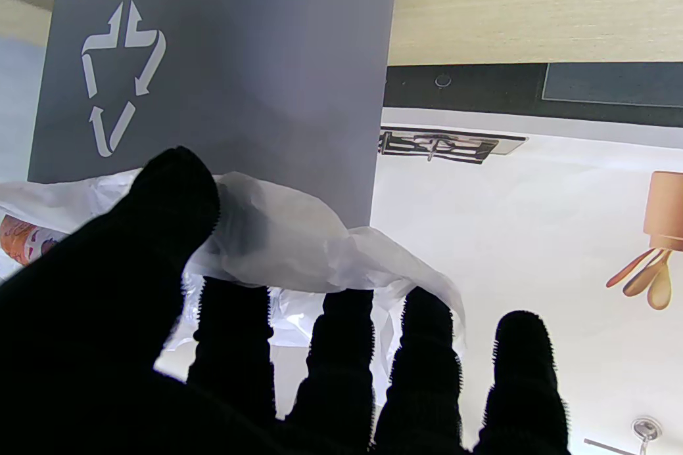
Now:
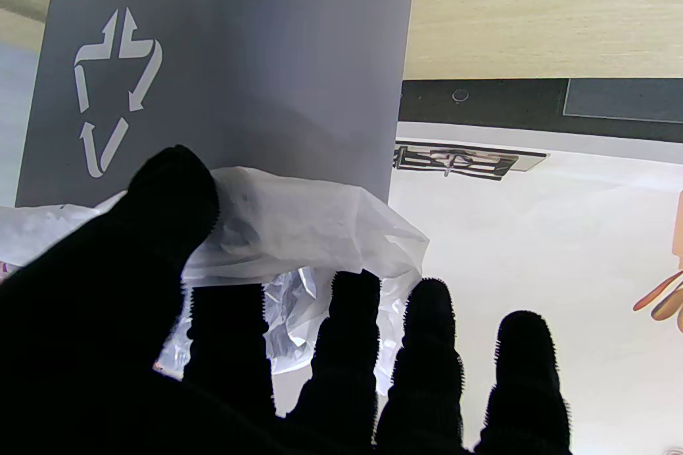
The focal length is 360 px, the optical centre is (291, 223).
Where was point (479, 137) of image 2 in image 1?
[461, 122]
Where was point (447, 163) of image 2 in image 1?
[430, 147]
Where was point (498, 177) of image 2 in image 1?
[479, 161]
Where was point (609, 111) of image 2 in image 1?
[586, 95]
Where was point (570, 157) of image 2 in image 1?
[548, 140]
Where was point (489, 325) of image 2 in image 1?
[470, 304]
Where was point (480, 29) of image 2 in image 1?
[458, 13]
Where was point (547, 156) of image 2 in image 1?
[526, 140]
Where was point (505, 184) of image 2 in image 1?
[485, 168]
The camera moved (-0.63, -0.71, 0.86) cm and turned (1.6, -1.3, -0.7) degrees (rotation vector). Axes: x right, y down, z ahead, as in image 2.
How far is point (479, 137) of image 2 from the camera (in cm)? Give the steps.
In image 1: (461, 122)
Lens distortion: small
Without the rotation = (461, 122) rotated by (-1.6, 1.3, 0.7) degrees = (471, 134)
Parallax in x = 471 - 479 = -8 px, too small to triangulate
Estimated depth ≈ 50.6 cm
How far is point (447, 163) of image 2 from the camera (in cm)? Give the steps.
In image 1: (430, 147)
Lens distortion: small
Without the rotation = (430, 147) rotated by (-1.6, 1.3, 0.7) degrees = (440, 159)
Parallax in x = 440 - 447 = -7 px, too small to triangulate
Estimated depth ≈ 54.6 cm
